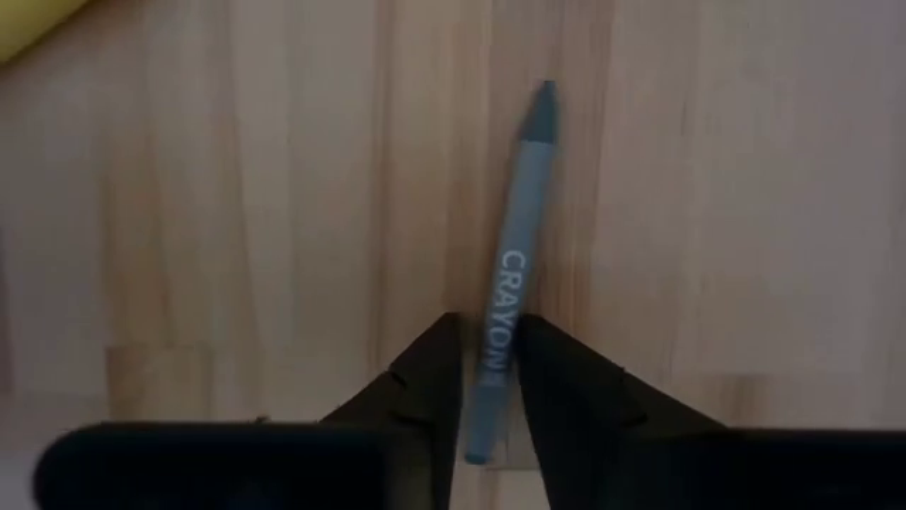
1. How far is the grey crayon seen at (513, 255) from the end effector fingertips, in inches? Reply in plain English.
Straight-line range from the fingertips to the grey crayon seen at (513, 255): 1.0 in.
